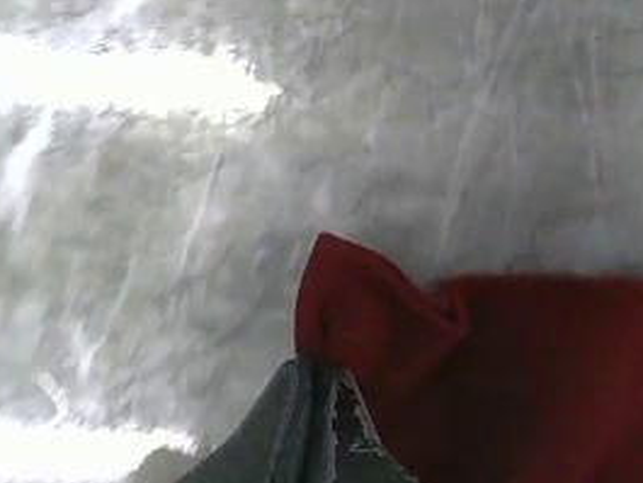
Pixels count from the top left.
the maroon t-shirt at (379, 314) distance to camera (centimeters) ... 16.3
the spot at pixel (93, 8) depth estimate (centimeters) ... 15.6
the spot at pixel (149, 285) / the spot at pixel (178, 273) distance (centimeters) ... 0.6
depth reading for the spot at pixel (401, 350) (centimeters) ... 16.4
